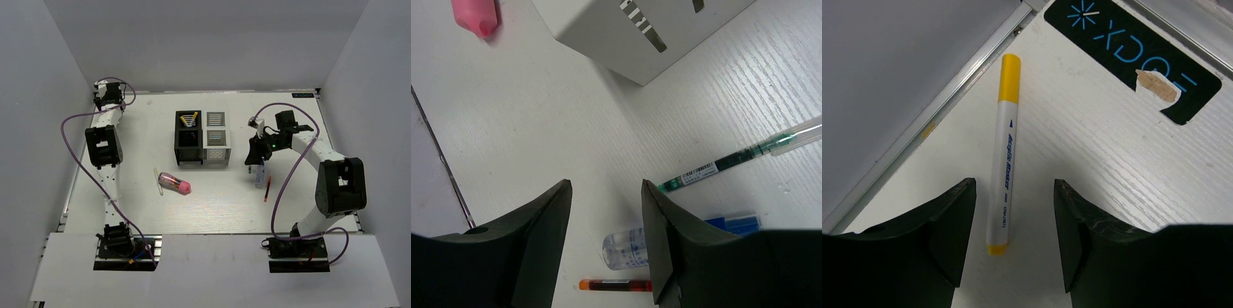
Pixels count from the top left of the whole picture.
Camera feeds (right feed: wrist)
[request] Would the hand remain short of the metal edge rail near (x=970, y=70) following a 19 centimeters forward move along its axis? (yes/no)
[reply] no
[request] Does the metal edge rail near (x=970, y=70) lie on the left-hand or right-hand side of the gripper?
[reply] left
[request] How far in front of the end effector tip, along its axis, is the black logo sticker near (x=1130, y=58)?
[reply] roughly 6.2 centimeters
